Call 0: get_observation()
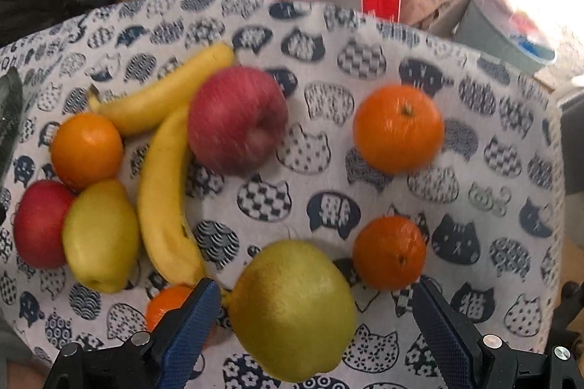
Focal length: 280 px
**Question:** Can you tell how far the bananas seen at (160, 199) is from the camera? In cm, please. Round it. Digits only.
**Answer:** 16

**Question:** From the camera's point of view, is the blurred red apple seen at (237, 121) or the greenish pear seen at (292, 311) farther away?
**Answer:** blurred red apple

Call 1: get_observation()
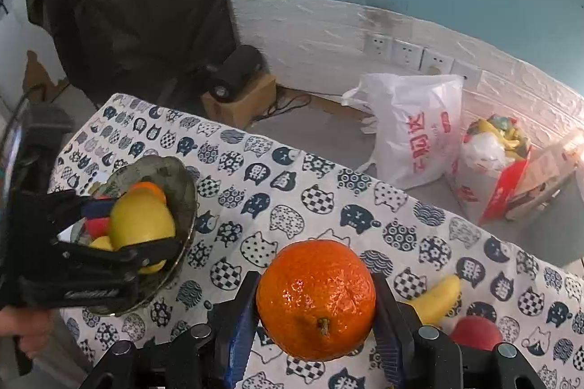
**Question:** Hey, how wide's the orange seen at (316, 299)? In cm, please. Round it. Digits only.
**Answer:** 4

